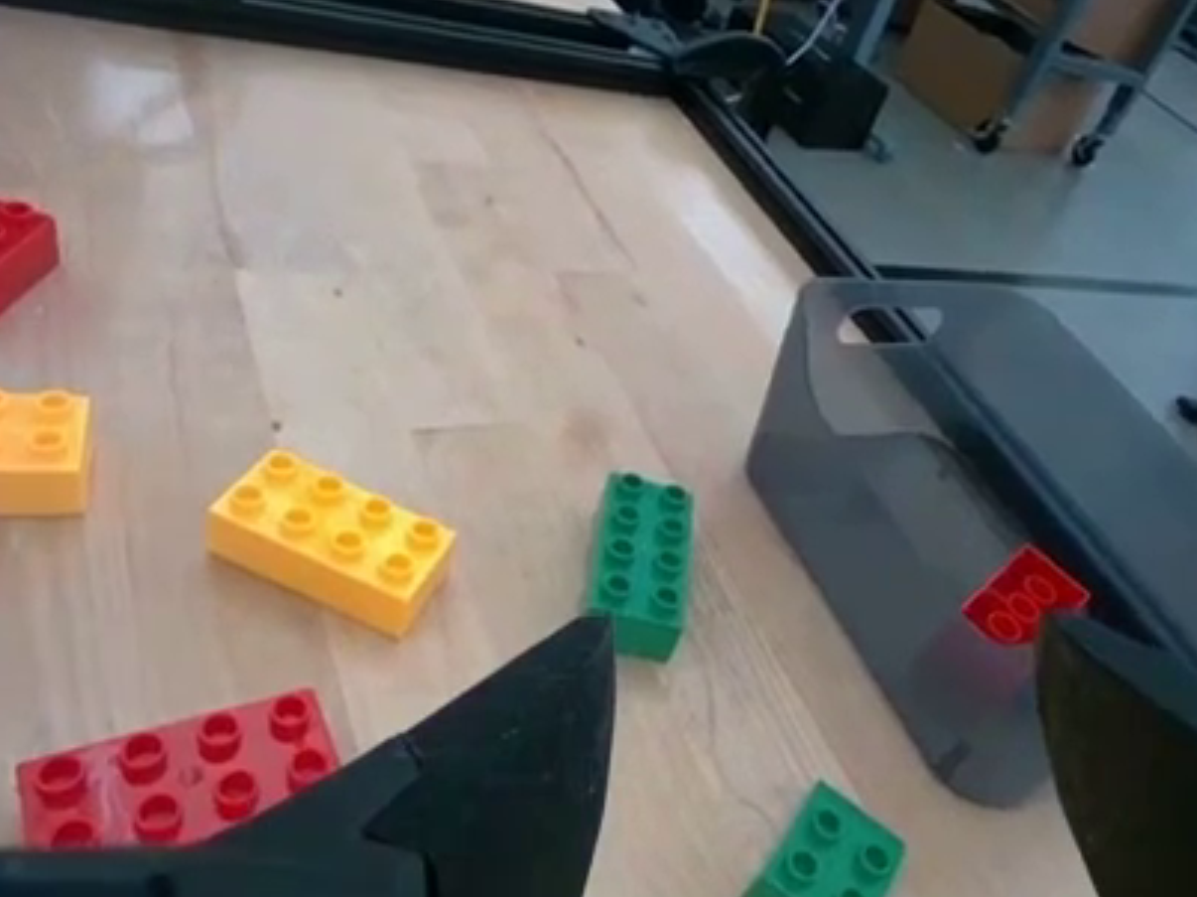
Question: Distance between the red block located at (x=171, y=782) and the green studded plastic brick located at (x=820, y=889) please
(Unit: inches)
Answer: Roughly 6.4 in.

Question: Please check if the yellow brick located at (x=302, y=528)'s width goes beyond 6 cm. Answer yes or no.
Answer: No.

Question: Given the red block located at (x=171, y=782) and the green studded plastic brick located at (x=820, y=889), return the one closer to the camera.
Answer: The red block.

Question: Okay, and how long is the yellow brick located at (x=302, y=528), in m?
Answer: Roughly 0.066 m.

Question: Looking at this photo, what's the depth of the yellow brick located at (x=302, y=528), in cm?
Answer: Roughly 27.7 cm.

